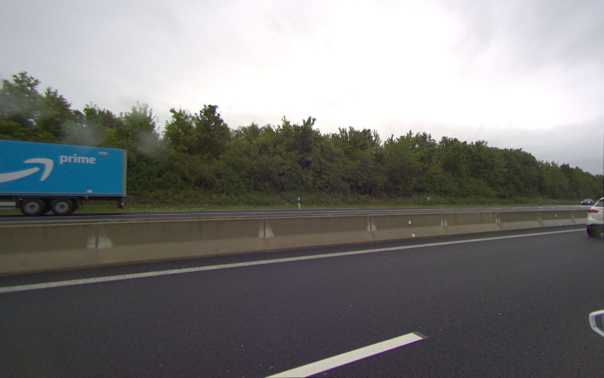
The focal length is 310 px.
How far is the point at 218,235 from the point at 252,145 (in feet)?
104

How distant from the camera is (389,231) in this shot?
9824mm

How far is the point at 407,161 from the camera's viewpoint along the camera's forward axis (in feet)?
169

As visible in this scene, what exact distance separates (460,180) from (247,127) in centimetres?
3952

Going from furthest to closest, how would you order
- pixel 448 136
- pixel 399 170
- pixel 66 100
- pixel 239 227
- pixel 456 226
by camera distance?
1. pixel 448 136
2. pixel 399 170
3. pixel 66 100
4. pixel 456 226
5. pixel 239 227

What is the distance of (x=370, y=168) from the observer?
4475cm

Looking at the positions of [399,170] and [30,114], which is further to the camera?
[399,170]

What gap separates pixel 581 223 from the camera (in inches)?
449

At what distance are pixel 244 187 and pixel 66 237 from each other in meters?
26.8

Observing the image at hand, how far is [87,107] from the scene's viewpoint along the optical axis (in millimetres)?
28885

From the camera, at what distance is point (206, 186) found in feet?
101

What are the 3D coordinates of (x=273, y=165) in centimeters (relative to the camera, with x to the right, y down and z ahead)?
(-347, -278, 3469)

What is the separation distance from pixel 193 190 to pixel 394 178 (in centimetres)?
3024

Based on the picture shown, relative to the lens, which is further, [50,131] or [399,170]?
[399,170]

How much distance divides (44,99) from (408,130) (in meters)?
47.9

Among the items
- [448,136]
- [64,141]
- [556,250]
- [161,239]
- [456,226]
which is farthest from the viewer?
[448,136]

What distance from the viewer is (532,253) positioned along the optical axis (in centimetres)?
784

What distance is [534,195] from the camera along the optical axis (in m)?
74.8

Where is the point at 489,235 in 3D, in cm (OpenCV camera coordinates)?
(651, 150, 1092)

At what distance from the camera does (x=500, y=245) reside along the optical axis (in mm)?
8870

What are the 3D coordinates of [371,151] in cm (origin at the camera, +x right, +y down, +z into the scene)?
(1009, -583, 4679)

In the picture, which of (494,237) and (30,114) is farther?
(30,114)

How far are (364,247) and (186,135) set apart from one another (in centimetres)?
2814
